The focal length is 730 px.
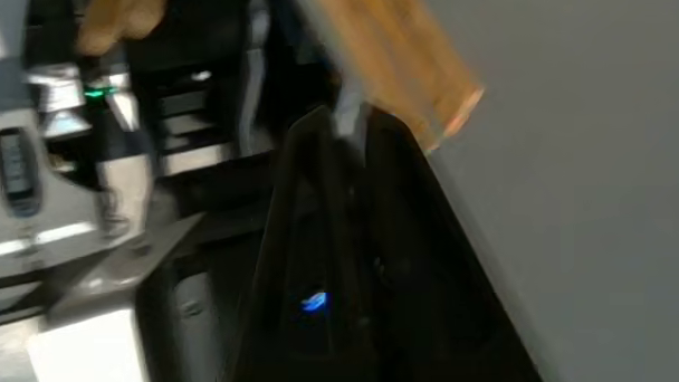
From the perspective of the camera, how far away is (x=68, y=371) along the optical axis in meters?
0.405

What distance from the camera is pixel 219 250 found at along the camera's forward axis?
0.433 metres

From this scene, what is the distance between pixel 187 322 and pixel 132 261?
48mm

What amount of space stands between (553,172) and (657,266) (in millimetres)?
37

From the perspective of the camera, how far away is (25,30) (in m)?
0.588

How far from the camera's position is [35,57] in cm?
62.8

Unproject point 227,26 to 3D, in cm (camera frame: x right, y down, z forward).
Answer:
(-11.5, -16.6, 71.8)

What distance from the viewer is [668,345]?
175 mm

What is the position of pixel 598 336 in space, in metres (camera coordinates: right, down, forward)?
(0.064, 0.036, 0.188)

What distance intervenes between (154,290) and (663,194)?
0.309m

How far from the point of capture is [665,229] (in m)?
0.179

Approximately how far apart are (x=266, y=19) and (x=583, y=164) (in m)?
0.585

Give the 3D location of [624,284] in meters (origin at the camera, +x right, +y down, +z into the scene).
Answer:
(0.069, 0.023, 0.184)

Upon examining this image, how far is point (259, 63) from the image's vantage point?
74.9cm

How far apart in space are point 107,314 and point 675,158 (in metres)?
0.316

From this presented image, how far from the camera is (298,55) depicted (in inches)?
31.12

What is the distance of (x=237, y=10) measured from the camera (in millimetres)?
713
